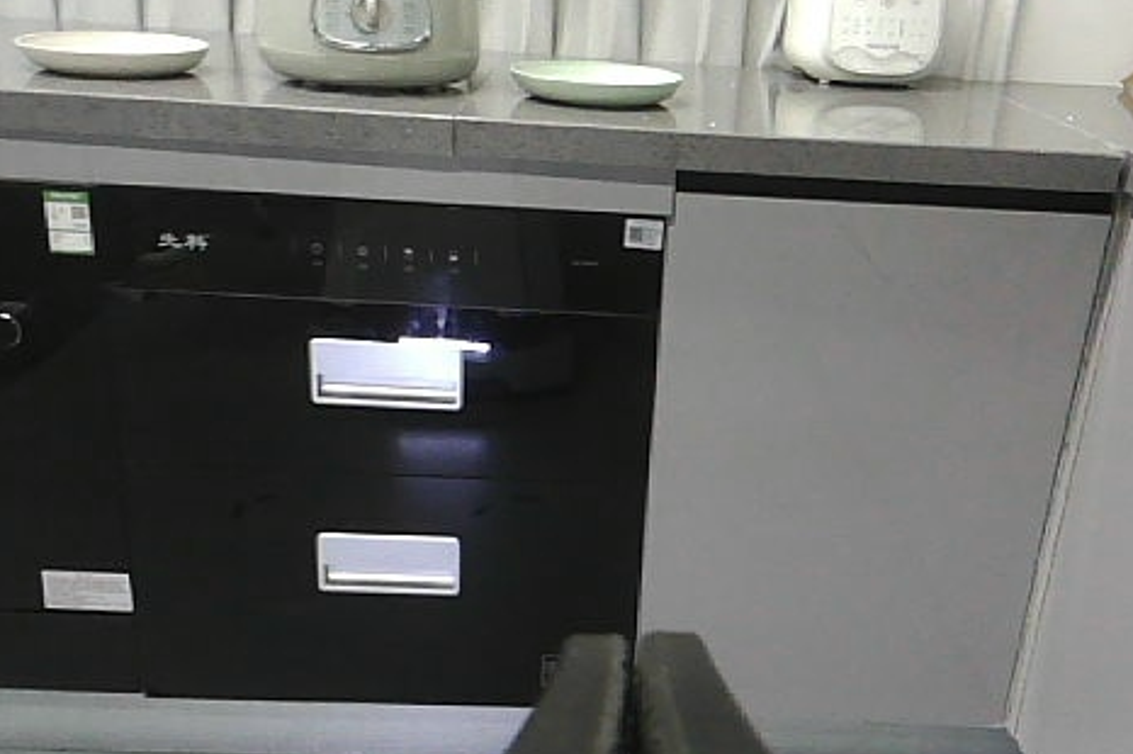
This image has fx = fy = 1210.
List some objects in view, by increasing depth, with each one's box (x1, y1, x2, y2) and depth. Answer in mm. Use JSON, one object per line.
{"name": "white plate", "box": [15, 32, 209, 78], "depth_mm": 1255}
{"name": "white plate", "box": [511, 61, 683, 107], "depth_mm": 1290}

